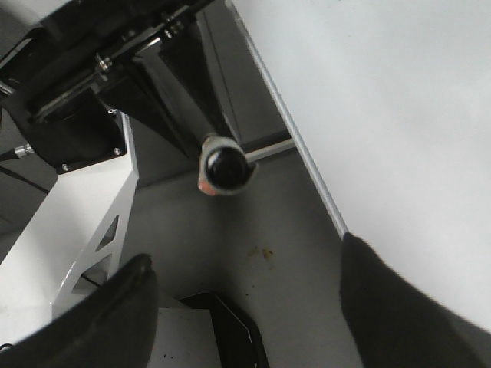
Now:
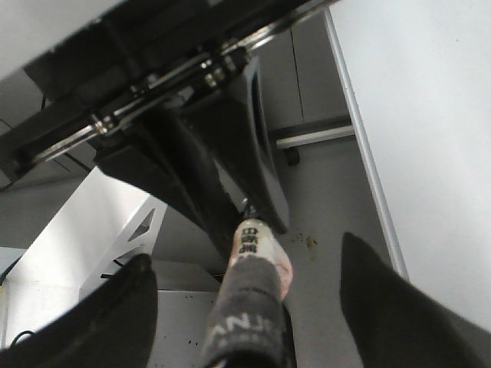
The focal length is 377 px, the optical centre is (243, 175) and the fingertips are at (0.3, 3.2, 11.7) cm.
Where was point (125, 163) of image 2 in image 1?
[125, 93]
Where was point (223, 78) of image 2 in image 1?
[182, 28]
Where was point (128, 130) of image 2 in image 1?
[121, 68]
